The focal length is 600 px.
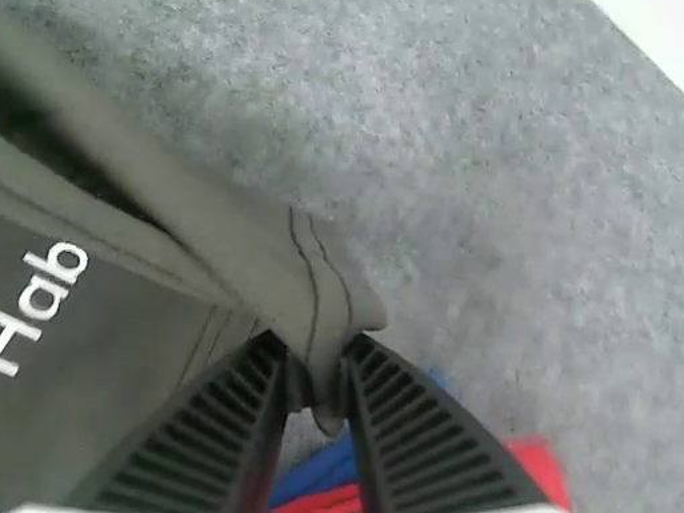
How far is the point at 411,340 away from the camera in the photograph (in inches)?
10.88

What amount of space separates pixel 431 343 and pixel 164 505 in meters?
0.208

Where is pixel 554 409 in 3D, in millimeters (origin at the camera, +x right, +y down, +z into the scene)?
(106, 76, 305)

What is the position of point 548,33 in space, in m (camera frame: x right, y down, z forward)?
(0.103, -0.111, 0.296)

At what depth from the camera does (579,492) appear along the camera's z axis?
31.1 cm

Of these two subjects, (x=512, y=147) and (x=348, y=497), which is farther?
(x=512, y=147)

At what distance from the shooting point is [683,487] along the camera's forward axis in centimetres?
33.6

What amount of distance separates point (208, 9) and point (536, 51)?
0.521 feet

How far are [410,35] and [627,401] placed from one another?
219mm

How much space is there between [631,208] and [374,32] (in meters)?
0.165

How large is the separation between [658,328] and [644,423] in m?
0.051

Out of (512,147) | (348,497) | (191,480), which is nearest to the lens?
(191,480)

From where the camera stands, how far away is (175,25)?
0.236 m

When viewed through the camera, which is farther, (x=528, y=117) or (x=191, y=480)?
(x=528, y=117)

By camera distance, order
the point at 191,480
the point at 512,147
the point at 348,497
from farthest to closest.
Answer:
the point at 512,147, the point at 348,497, the point at 191,480

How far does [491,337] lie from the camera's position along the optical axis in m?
0.291

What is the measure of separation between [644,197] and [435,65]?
0.138m

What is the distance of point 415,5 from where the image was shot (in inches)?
10.68

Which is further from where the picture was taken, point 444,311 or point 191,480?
point 444,311

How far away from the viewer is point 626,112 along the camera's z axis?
314 millimetres

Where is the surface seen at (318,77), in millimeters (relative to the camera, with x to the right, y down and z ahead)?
(-10, -77, 257)

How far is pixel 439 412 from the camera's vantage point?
0.104 meters

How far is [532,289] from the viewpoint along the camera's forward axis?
0.298 meters
